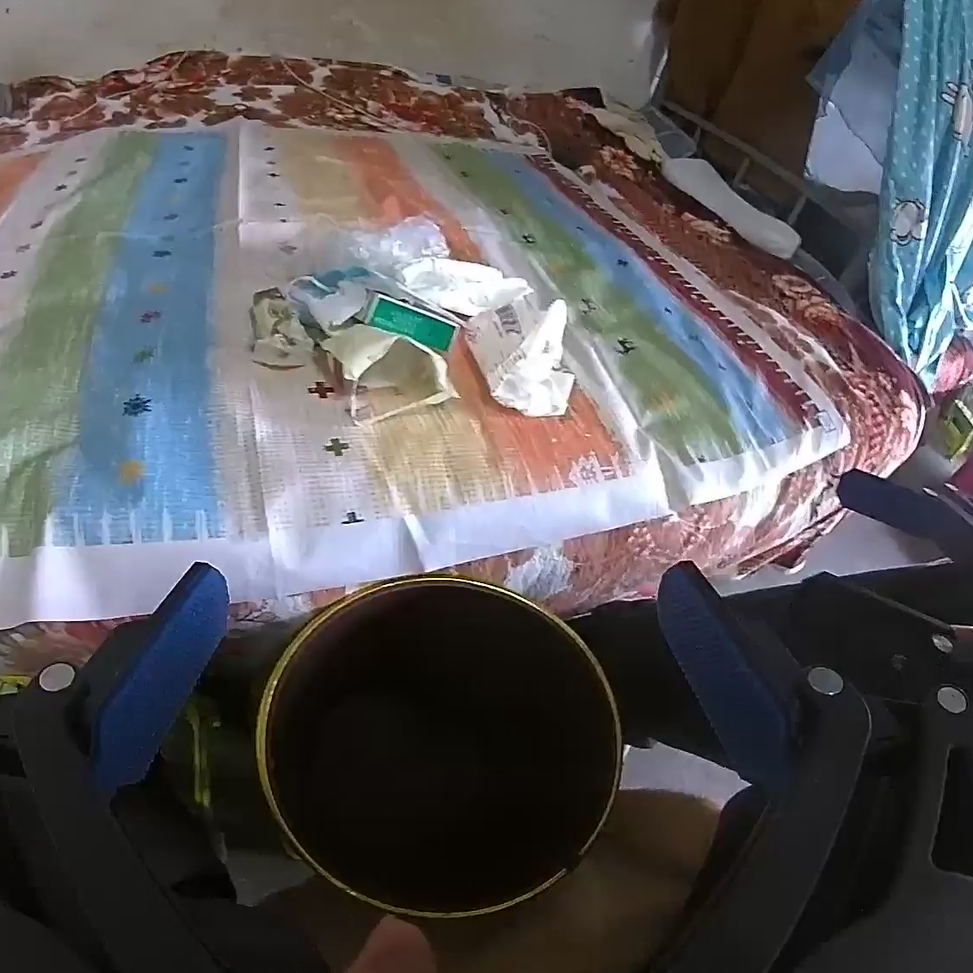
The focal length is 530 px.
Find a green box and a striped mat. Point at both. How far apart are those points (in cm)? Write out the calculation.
Green box: at (415, 324), depth ≈ 39.3 cm
Striped mat: at (109, 337), depth ≈ 39.3 cm
Offset in the image plane ≈ 27.1 cm
Depth offset = 39.3 − 39.3 = 0.0 cm
Distance = √(offset in the image plane² + depth offset²) = √(27.1² + 0.0²) = 27.1 cm
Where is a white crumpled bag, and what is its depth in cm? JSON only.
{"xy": [531, 363], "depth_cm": 42.6}
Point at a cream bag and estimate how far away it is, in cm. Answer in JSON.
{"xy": [393, 376], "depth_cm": 42.4}
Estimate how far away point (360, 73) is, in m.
1.06
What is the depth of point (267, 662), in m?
0.35
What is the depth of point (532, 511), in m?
0.39
